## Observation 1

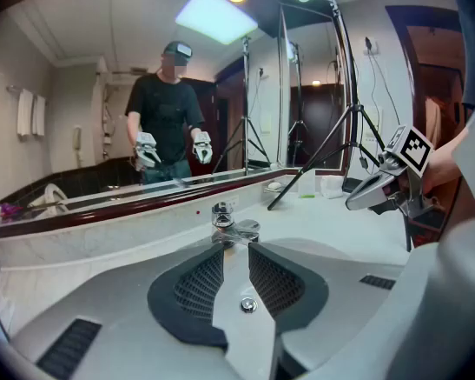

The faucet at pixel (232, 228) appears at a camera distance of 30.8 cm.
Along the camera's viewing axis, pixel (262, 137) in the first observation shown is 99.1 cm out.
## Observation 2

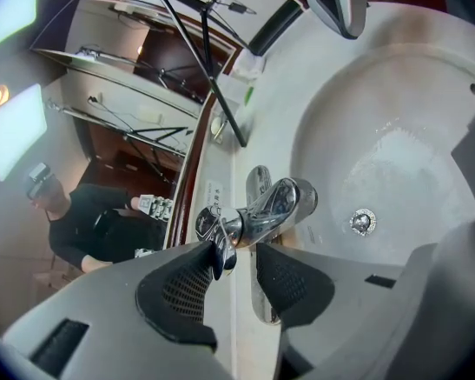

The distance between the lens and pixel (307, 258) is 6.7 cm.
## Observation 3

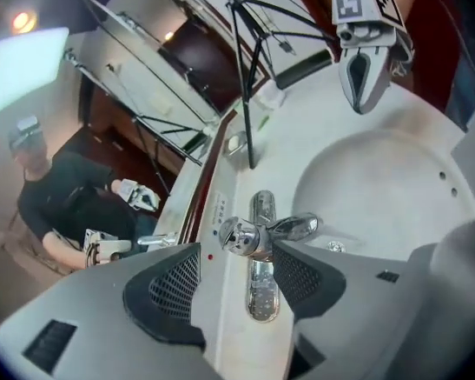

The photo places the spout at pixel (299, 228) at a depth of 14.9 cm.
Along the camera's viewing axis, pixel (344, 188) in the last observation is 28.3 cm out.
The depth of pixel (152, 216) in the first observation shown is 30.2 cm.
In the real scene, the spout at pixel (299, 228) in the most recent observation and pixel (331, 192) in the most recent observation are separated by 23.4 cm, point to point.
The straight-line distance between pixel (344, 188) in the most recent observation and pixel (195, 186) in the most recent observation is 37.1 cm.
